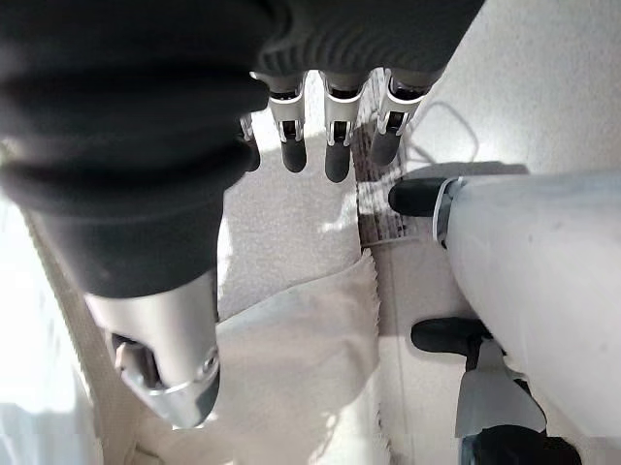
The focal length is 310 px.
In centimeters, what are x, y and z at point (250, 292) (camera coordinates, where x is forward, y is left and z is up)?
(40.0, 6.0, -5.8)

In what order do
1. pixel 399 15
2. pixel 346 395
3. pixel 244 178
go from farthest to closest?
pixel 346 395 > pixel 244 178 > pixel 399 15

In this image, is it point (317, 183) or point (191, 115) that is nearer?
point (191, 115)

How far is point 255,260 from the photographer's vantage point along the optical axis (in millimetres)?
392

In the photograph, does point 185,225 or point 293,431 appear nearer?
point 185,225

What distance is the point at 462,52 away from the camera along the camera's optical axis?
53.5cm

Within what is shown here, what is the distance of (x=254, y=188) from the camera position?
1.203 ft

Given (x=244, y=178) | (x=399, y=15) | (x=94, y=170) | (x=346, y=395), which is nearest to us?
(x=94, y=170)

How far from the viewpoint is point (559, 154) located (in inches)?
21.22

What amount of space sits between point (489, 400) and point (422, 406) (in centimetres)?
37.5

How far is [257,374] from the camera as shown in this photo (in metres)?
0.426

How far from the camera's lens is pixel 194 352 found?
0.134 m

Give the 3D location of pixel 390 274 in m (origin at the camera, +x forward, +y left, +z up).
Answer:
(0.677, -0.211, -0.059)

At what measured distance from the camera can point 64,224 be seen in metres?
0.072

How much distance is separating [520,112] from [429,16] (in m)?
0.578

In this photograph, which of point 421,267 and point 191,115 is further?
point 421,267

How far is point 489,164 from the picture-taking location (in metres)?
0.574

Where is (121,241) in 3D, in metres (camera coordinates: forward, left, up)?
(0.079, 0.045, 0.002)

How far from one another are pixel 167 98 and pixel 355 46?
75mm

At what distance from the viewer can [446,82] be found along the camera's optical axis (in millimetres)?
557

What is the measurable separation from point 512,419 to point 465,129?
48.1 centimetres

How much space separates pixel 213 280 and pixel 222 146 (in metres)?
0.064
